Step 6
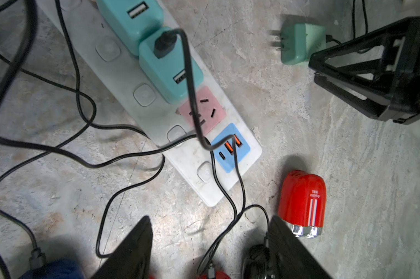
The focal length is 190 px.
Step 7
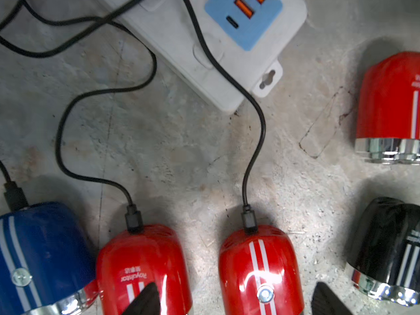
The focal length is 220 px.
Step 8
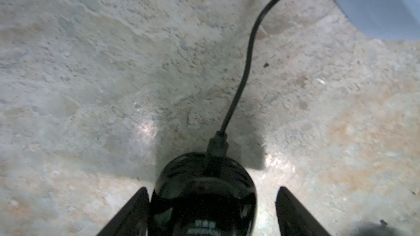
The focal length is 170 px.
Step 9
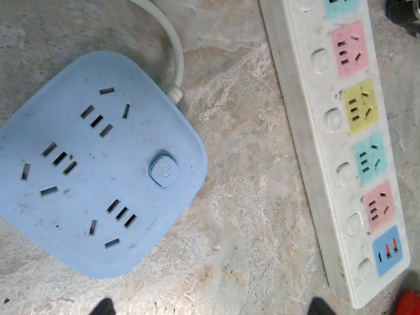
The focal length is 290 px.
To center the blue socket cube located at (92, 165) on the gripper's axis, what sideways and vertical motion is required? Left by 6.2 centimeters, up by 0.9 centimeters
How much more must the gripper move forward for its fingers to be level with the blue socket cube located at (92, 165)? About 7.0 centimeters
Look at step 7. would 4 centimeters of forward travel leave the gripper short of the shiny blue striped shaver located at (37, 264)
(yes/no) No
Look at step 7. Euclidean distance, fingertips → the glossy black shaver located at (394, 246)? About 12.5 centimeters
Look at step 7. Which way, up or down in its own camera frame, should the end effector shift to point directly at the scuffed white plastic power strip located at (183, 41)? Up
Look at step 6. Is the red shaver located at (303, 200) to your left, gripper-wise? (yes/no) No
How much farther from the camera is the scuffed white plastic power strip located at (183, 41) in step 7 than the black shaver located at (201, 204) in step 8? 5.6 centimeters
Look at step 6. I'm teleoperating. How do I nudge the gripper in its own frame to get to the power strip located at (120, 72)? Left by 7.1 centimeters, up by 5.1 centimeters, forward by 8.5 centimeters
